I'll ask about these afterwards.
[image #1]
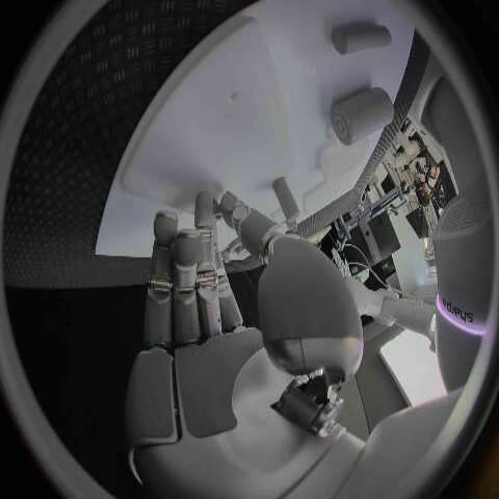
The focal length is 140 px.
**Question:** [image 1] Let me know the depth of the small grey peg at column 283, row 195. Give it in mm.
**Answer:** 134mm

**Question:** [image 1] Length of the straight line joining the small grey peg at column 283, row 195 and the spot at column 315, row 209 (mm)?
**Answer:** 235mm

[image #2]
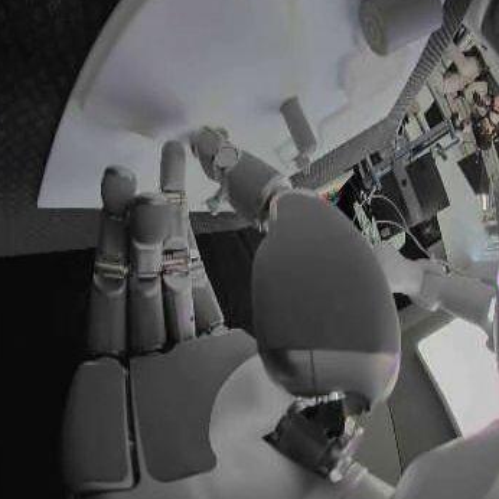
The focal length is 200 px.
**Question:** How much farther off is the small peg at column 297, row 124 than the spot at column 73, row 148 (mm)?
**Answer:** 50mm

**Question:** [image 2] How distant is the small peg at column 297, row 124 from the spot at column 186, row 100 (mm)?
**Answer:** 82mm

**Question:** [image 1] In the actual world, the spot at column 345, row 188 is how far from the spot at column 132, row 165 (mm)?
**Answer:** 379mm

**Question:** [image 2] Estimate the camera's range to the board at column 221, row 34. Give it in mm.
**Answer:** 65mm

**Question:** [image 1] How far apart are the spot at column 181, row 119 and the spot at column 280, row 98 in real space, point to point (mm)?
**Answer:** 61mm

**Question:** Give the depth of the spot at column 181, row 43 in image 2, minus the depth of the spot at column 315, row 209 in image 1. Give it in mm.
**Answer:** -259mm

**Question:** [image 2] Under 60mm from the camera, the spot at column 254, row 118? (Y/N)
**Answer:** N

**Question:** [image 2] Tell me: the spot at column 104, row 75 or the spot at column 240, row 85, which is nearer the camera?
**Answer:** The spot at column 104, row 75

